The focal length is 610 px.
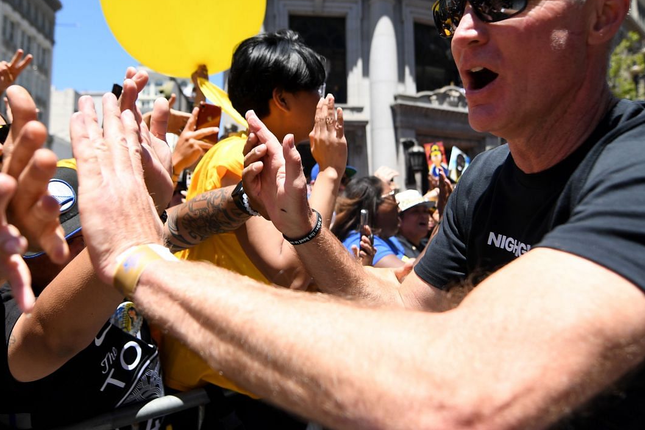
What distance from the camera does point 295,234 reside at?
199 centimetres

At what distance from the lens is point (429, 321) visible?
3.50 feet

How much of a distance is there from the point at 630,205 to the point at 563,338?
0.29 metres

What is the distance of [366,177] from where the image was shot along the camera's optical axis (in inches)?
189

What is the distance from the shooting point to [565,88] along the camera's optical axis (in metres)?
1.56

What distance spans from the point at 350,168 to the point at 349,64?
59.7ft

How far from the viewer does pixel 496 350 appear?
0.99m

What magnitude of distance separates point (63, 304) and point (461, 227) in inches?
47.9

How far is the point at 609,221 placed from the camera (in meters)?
1.07

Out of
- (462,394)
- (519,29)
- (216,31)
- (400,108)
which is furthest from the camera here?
(400,108)

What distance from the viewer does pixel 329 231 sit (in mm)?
2118

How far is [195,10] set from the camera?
3352 millimetres

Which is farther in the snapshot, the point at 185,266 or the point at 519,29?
the point at 519,29

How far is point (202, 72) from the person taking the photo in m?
3.69

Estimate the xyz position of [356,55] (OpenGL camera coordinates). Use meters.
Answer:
(1.23, 5.74, -21.61)

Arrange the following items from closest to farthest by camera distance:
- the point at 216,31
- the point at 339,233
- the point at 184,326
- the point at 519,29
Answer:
the point at 184,326, the point at 519,29, the point at 216,31, the point at 339,233

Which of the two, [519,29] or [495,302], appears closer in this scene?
[495,302]

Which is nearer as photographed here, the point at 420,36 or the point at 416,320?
the point at 416,320

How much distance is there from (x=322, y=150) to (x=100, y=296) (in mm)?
1249

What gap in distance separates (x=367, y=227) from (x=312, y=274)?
81.6 inches

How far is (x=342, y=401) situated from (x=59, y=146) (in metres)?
46.9

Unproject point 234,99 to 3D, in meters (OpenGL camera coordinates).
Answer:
(-0.43, 0.56, -2.89)

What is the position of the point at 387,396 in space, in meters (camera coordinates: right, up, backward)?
(0.11, -0.30, -1.01)
